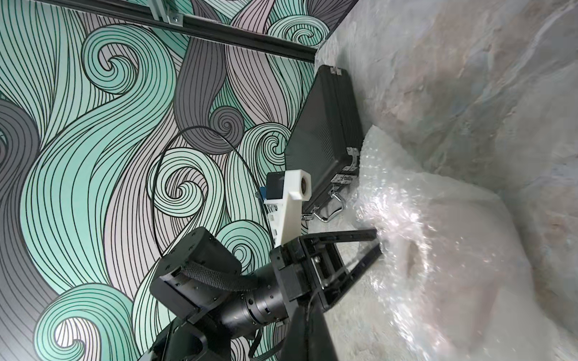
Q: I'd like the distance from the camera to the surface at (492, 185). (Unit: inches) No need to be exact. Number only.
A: 8
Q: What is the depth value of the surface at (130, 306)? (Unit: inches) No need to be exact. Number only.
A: 24
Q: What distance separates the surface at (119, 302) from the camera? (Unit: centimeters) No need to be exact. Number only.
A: 61
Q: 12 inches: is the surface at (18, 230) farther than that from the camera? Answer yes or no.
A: yes
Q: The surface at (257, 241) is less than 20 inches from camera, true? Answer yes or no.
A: no
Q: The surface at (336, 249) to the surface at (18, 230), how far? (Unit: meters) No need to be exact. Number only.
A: 0.70
